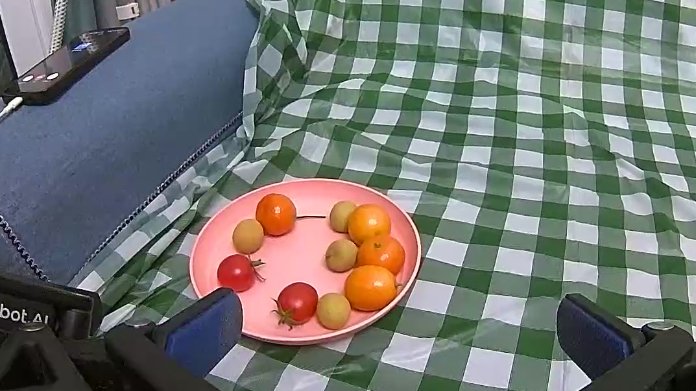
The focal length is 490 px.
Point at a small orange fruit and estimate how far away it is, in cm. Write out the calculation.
Pixel: (367, 222)
Edges: (347, 229), (387, 215)
Size in pixels = √((387 - 347)² + (229 - 215)²) = 42 px
True size ≈ 3.7 cm
Distance from the camera = focal length · true size / size in pixels = 490 · 3.7 / 42 = 43.2 cm
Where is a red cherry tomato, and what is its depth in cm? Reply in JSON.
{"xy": [237, 272], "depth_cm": 38.1}
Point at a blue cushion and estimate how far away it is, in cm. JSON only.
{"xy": [32, 201], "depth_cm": 30.6}
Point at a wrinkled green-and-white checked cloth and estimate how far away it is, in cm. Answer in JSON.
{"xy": [626, 63], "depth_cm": 64.8}
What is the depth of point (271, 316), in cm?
36.9
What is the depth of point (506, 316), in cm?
36.9
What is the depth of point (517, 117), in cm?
61.1
